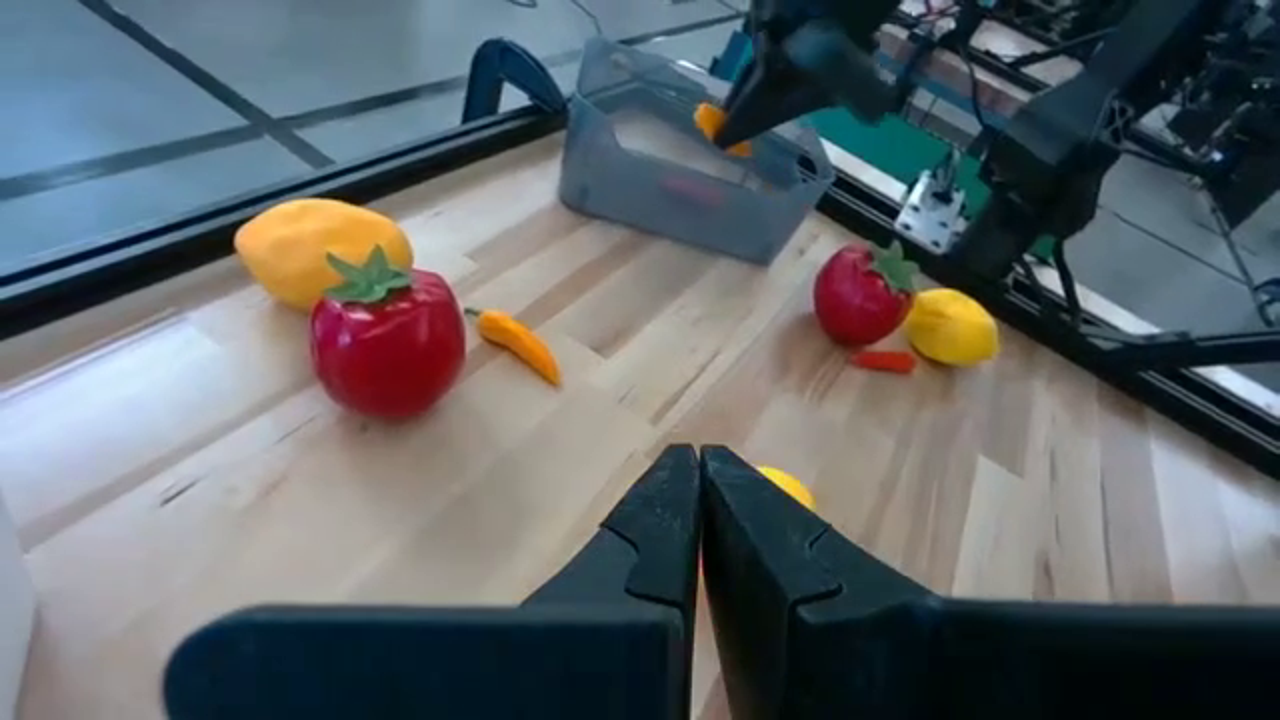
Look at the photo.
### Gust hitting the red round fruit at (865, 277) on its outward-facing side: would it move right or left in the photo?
Left

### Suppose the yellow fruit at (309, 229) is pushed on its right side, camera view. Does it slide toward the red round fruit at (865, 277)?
No

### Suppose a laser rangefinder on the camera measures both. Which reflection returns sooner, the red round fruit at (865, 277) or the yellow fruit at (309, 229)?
The yellow fruit

